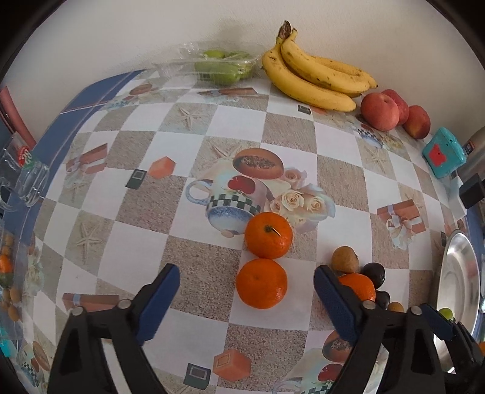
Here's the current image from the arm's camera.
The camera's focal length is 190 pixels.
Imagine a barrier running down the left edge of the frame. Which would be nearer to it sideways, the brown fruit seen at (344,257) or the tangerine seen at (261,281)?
the tangerine
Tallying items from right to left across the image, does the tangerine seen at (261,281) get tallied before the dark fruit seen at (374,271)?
no
